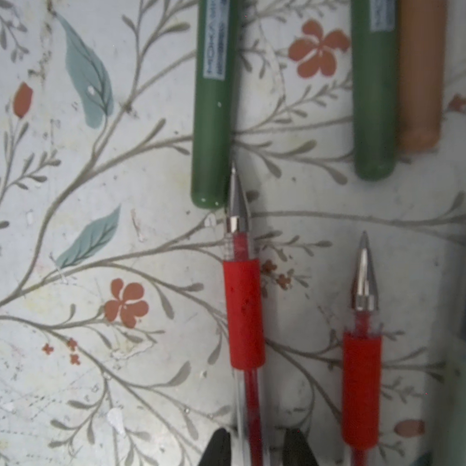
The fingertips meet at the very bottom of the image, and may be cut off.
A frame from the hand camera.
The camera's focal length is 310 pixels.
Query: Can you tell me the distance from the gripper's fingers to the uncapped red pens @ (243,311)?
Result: 0.041 metres.
